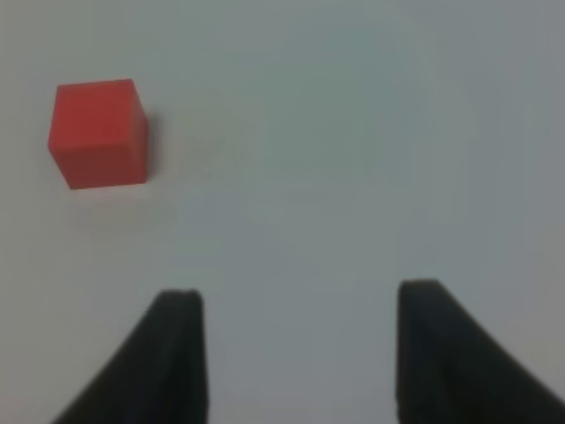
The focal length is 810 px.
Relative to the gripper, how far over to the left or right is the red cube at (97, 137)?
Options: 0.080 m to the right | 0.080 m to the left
0.080 m to the left
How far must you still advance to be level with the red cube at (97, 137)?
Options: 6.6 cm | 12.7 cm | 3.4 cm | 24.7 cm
24.7 cm
